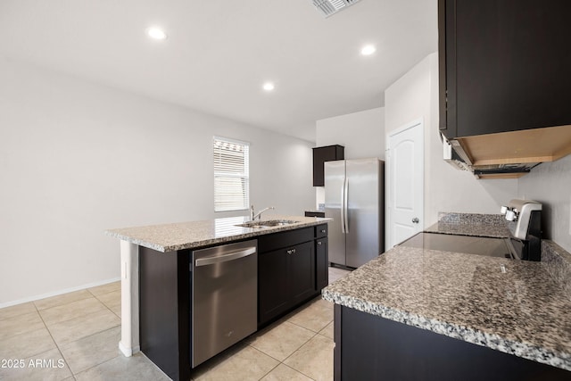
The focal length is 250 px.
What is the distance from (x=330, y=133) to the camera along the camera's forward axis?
5141 mm

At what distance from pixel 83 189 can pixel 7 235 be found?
838 millimetres

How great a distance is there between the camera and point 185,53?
8.89 feet

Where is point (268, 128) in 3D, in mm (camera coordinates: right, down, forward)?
(-383, -1450, 5812)

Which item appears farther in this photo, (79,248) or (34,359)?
(79,248)

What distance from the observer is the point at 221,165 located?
499 cm

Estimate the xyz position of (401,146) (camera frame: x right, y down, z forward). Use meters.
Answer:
(1.54, -0.58, 3.34)

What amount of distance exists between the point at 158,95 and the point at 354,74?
2880mm

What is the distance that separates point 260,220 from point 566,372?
2.53 m

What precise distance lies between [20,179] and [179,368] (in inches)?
117

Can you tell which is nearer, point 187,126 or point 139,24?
point 139,24

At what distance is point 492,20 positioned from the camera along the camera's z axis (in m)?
0.63

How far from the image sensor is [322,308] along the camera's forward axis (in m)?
2.70

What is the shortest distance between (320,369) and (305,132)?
5.27m

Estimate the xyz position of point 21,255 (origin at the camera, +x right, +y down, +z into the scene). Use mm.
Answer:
(-3025, 747, 2873)

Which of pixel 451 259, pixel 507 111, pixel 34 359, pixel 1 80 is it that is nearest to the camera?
pixel 507 111

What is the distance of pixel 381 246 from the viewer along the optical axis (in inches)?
150

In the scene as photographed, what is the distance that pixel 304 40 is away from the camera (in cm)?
251

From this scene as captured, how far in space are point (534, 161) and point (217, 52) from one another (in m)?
2.80

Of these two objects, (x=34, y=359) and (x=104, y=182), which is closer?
(x=34, y=359)

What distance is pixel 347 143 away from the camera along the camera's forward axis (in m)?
4.91

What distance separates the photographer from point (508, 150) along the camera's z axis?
3.34ft

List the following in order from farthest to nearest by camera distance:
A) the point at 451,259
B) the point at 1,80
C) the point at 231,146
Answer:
the point at 231,146, the point at 1,80, the point at 451,259
